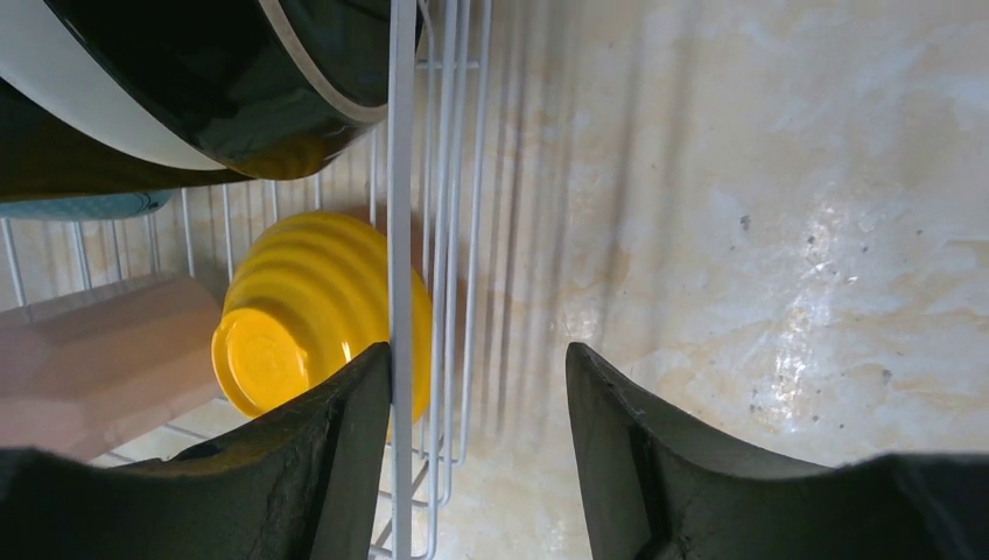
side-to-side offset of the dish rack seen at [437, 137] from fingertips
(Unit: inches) left 0.9
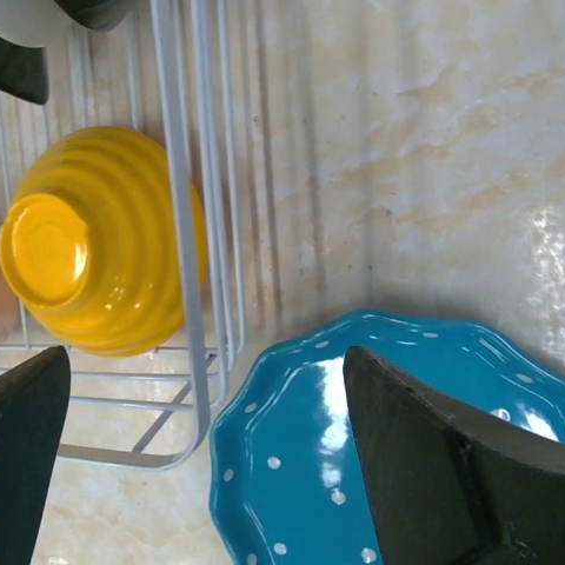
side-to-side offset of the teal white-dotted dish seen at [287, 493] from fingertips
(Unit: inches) right 1.6
